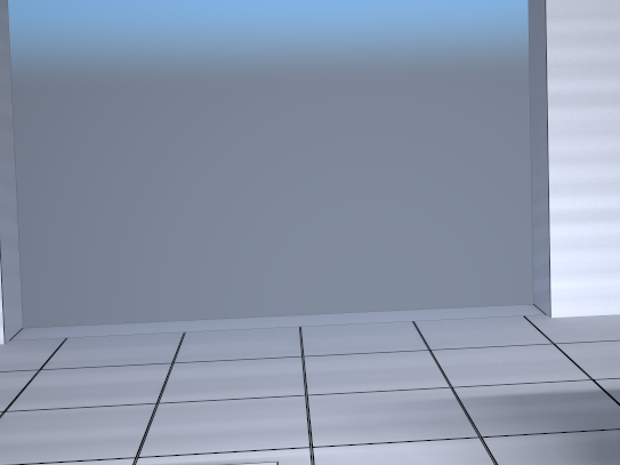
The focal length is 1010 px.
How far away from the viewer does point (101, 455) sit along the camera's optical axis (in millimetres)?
3647

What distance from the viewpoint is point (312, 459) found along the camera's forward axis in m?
3.51

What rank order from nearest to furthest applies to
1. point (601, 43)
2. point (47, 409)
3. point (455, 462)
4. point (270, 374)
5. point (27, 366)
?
point (455, 462)
point (47, 409)
point (270, 374)
point (27, 366)
point (601, 43)

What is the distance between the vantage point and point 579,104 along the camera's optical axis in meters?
5.21

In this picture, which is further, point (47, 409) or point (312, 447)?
point (47, 409)

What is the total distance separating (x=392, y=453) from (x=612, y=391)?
1101 mm

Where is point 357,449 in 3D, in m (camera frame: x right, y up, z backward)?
(0.17, -0.75, -3.58)

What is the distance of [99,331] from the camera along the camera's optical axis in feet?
18.0

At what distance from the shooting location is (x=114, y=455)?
3.64 metres

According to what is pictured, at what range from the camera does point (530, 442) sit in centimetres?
356

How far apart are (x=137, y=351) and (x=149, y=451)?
1.43 metres

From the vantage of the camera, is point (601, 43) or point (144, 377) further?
point (601, 43)

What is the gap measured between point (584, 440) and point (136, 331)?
8.79ft

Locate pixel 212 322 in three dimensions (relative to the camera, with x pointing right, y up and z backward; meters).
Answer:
(-0.52, -0.49, -5.60)

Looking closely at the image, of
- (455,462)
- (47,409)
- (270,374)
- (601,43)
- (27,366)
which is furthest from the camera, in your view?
(601,43)

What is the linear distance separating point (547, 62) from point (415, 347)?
1648 mm

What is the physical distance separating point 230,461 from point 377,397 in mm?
836

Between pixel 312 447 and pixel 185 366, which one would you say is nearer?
pixel 312 447

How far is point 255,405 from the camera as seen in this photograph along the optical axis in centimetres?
413

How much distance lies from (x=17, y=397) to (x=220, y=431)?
1.05 metres

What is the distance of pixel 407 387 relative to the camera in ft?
14.0

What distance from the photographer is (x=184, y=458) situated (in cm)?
358

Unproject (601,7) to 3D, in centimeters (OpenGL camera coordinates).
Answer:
(153, 118, -514)
